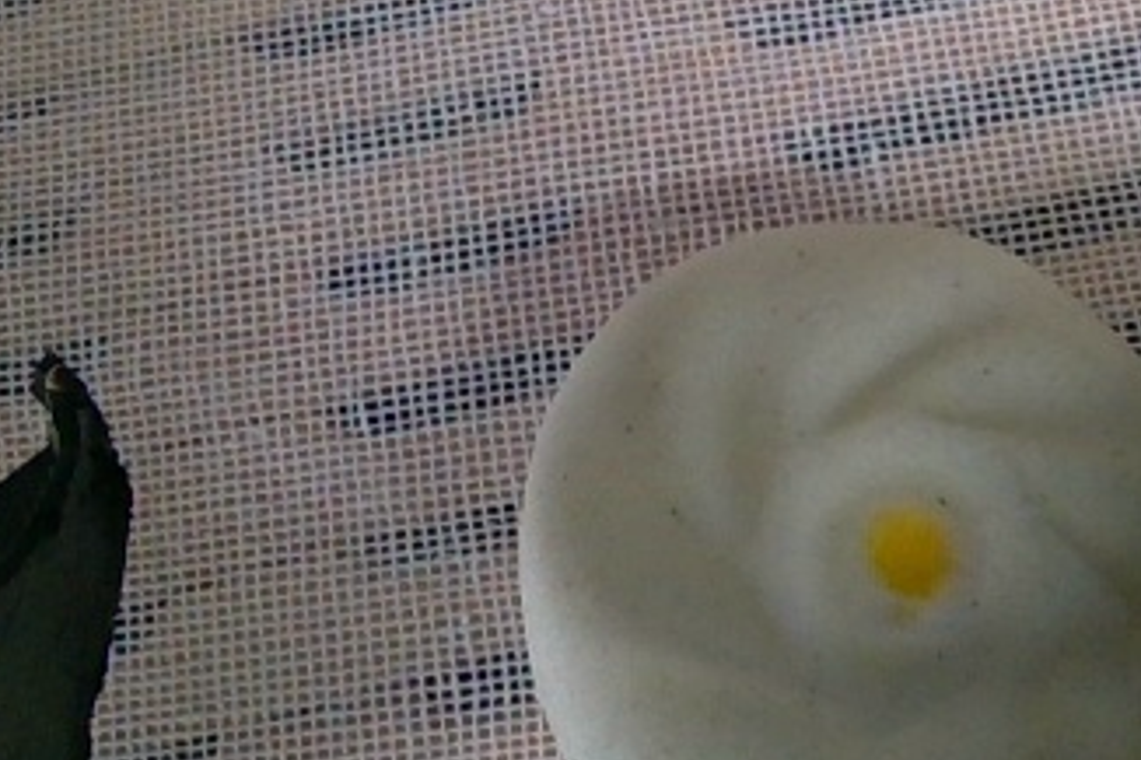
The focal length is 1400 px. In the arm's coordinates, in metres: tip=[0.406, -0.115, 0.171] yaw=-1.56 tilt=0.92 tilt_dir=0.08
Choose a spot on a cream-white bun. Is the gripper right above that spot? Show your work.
Cream-white bun: at (880, 583)
Where the gripper would land: (689, 474)
Error right in the picture ≈ 0.013 m
Error up in the picture ≈ -0.008 m
Picture right, in the arm's axes = (cos(yaw), sin(yaw)) = (cos(-1.56), sin(-1.56)) = (0.011, -1.000)
Picture up, in the arm's axes = (-sin(yaw), cos(yaw)) = (1.000, 0.011)
Move = error right * picture right + error up * picture up = 0.013 * (0.011, -1.000) + (-0.008) * (1.000, 0.011) = (-0.008, -0.013) m
Goal = tip + move = (0.406, -0.115) + (-0.008, -0.013) = (0.398, -0.128) m
Length of the move = sqrt((-0.008)^2 + (-0.013)^2) = 0.015 m
Lined up (within 0.02 m)? 0.015 < 0.02, so yes
